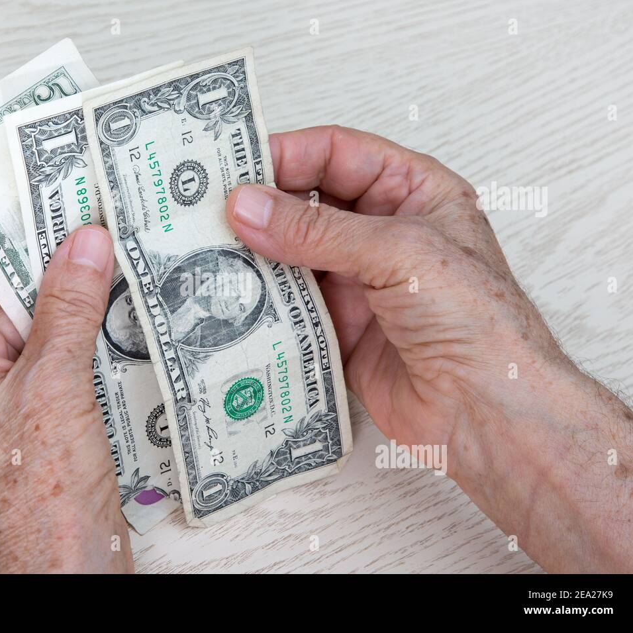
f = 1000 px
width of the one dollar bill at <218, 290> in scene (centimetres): 6.0
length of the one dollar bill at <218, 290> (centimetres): 15.2
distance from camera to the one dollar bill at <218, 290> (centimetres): 35.2
